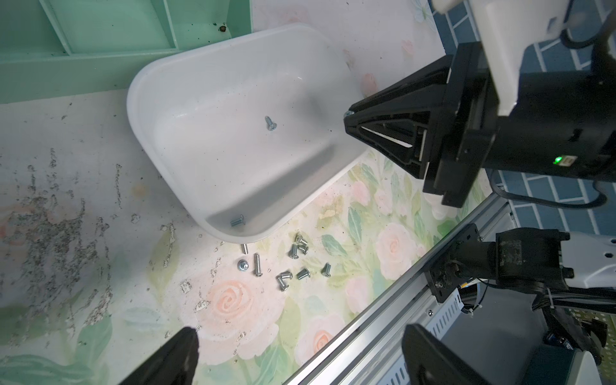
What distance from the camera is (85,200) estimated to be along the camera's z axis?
19.1 centimetres

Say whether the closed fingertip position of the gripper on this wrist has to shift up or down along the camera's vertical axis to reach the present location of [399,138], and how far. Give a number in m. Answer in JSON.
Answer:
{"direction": "up", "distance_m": 0.097}

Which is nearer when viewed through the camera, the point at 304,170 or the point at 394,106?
the point at 394,106

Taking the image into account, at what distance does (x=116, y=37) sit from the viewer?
194 mm

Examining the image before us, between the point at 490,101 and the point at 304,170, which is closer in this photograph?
the point at 490,101

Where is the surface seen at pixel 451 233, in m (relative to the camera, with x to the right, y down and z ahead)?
(0.313, 0.057, 0.451)

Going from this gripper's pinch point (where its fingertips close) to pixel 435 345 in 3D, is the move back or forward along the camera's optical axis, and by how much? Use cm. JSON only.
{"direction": "back", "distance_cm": 2.4}

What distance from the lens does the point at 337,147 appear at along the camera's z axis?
323 millimetres

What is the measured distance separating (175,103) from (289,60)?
0.475ft

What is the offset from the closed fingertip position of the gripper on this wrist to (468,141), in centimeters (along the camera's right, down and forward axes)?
(9.5, -8.4, 2.7)

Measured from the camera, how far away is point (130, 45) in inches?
7.79

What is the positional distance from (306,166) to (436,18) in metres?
0.588

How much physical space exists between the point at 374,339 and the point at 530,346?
532 mm

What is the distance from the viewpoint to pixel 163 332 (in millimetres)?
205

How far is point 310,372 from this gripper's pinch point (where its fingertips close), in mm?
228

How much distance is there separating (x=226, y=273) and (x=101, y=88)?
0.678 feet

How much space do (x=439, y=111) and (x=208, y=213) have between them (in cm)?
22.1

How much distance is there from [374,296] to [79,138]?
39.1 centimetres

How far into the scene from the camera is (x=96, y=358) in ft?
0.595

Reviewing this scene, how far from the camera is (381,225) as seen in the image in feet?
1.174

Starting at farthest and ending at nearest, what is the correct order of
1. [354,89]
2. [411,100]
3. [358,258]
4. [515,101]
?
[358,258] → [354,89] → [411,100] → [515,101]

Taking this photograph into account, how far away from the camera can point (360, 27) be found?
40.0 cm

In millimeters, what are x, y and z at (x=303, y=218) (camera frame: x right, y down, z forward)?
(2, 19, 290)

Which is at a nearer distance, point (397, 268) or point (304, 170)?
point (304, 170)

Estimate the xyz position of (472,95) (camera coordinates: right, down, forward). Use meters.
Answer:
(0.104, -0.062, 0.131)

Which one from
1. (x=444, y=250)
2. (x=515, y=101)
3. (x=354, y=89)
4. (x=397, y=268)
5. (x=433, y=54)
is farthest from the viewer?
(x=433, y=54)

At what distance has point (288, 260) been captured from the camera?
274mm
